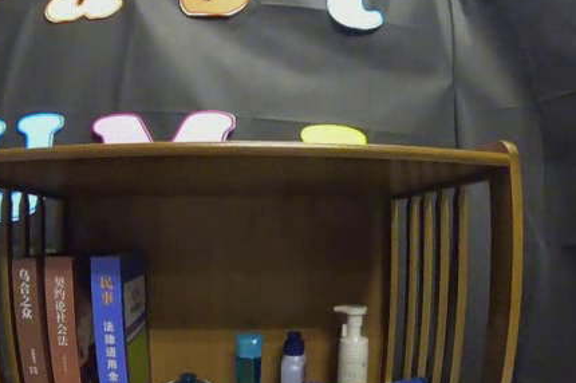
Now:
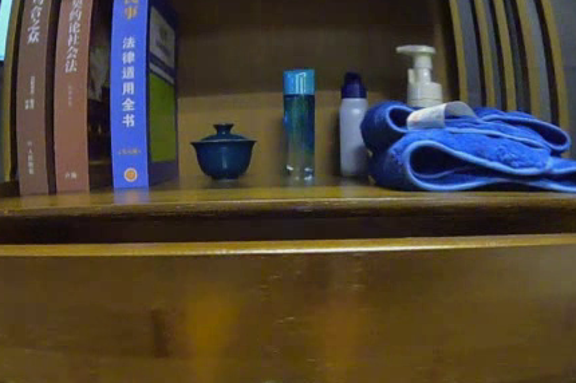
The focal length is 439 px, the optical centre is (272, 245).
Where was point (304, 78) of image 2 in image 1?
[253, 344]
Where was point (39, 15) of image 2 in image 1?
[28, 292]
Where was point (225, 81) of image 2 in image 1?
[189, 316]
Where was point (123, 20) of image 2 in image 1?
[101, 304]
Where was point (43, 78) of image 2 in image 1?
[41, 348]
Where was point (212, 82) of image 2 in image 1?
[178, 317]
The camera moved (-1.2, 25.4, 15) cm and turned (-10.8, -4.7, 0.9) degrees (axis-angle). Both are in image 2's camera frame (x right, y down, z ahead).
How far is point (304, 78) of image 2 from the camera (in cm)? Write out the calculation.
In image 1: (253, 344)
Lens distortion: too large to triangulate
Depth ≈ 45.7 cm
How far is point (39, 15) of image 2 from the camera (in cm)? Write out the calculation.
In image 1: (28, 292)
Lens distortion: too large to triangulate
Depth ≈ 35.4 cm
